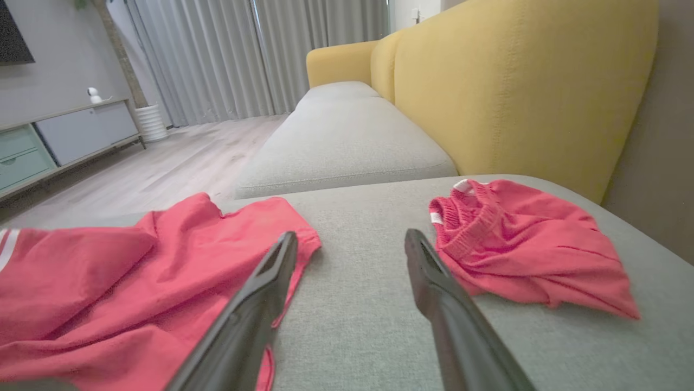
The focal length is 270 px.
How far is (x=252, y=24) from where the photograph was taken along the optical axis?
3.05 meters

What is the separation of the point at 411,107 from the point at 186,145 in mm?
2359

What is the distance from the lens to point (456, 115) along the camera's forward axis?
25.39 inches

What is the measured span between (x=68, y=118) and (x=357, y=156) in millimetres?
2465

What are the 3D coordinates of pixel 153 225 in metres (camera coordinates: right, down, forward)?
(-0.251, 0.011, 0.340)

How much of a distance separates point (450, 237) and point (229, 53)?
3.88 metres

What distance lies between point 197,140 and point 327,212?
286.4 centimetres

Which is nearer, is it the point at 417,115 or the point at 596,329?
the point at 596,329

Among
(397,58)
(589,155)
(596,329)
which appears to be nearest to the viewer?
(596,329)

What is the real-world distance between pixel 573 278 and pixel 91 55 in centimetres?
378.9

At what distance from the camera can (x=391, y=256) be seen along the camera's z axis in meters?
0.28

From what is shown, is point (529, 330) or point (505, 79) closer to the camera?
point (529, 330)

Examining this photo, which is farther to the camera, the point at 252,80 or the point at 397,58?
the point at 252,80

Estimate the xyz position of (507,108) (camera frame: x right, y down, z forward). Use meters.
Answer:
(0.301, -0.203, 0.495)

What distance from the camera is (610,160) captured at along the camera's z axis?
20.98 inches

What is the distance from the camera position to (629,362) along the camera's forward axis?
0.17 metres

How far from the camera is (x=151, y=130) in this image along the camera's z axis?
284.2cm

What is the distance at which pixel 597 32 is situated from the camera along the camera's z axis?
41.6cm

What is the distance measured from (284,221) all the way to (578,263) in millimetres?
284

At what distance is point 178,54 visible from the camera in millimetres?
3187

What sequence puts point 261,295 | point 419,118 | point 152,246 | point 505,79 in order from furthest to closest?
point 419,118 > point 505,79 > point 152,246 > point 261,295

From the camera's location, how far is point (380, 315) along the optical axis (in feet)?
0.71

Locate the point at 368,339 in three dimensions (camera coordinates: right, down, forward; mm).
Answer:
(16, 93, 202)
